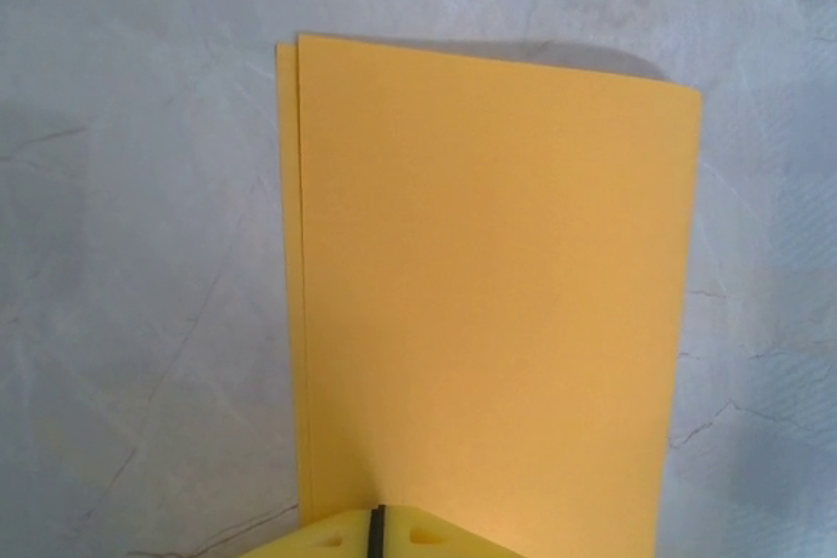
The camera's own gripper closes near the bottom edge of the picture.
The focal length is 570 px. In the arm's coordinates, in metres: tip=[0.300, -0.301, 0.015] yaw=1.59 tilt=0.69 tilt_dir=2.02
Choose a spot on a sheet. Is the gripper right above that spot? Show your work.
Sheet: pixel (493, 297)
Spot straight below the gripper: (367, 535)
Offset right in the image: about 0.029 m
Offset up in the image: about 0.037 m
Image right, in the arm's axes = (cos(yaw), sin(yaw)) = (cos(1.59), sin(1.59)) = (-0.019, 1.000)
Image up, in the arm's axes = (-sin(yaw), cos(yaw)) = (-1.000, -0.019)
Move = offset right * image right + offset up * image up = 0.029 * (-0.019, 1.000) + 0.037 * (-1.000, -0.019) = (-0.038, 0.028) m
Goal = tip + move = (0.300, -0.301) + (-0.038, 0.028) = (0.262, -0.273) m
Distance to move = sqrt((-0.038)^2 + 0.028^2) = 0.047 m
Lined up (within 0.02 m)? 0.047 >= 0.02, so no
